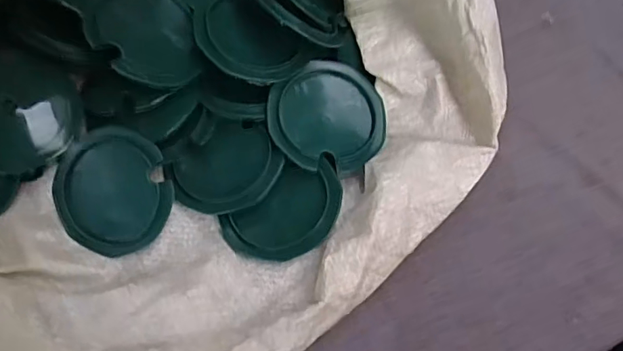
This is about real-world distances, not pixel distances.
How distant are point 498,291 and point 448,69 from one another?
145mm

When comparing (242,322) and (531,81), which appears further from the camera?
(531,81)

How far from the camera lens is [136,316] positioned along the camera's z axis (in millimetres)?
293

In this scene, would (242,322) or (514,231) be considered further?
(514,231)

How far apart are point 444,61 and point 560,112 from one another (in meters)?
0.096

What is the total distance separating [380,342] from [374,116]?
0.462ft

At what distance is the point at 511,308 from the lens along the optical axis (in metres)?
0.320

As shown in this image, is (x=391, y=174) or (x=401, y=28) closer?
(x=391, y=174)

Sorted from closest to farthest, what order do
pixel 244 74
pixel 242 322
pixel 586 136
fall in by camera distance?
pixel 242 322 → pixel 244 74 → pixel 586 136

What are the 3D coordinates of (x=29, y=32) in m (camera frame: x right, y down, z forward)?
(-0.176, -0.089, 0.328)

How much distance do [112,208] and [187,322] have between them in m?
0.081

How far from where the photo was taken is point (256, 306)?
0.300 metres

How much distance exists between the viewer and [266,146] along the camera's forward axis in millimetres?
325

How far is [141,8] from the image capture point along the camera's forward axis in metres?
0.325

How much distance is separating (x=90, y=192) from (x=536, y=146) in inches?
11.44

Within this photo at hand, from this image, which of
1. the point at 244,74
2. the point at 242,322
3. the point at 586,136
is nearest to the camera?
the point at 242,322

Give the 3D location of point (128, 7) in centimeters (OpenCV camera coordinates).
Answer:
(-11.2, -10.3, 32.2)

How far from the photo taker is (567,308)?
0.320m

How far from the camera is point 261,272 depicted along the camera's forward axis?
30.8 cm

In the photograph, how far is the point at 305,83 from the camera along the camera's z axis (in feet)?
1.109

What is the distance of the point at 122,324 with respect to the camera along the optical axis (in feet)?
0.962

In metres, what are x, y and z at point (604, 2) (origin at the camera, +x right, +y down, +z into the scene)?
(0.229, -0.135, 0.410)

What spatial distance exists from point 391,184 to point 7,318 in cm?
22.8
